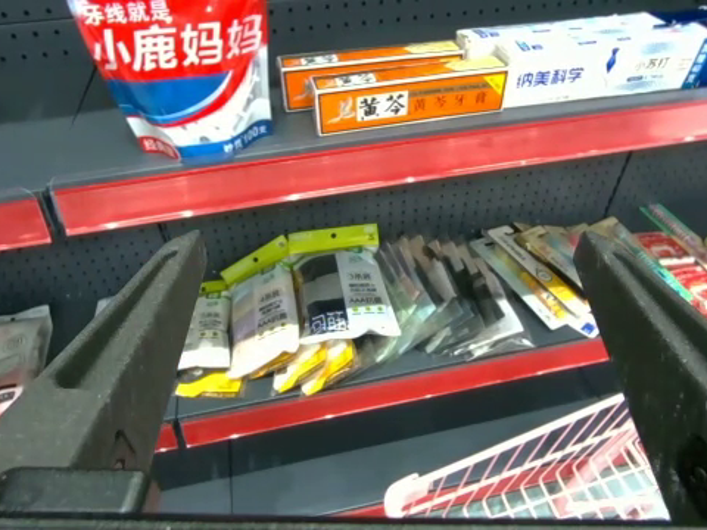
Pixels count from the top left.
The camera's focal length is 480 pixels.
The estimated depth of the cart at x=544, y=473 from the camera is 0.959m.
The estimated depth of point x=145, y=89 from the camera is 0.379m.
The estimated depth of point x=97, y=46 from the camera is 0.361m.
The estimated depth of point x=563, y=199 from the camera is 0.942m.
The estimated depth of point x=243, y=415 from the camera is 0.699m.
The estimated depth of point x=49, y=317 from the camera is 0.797m.
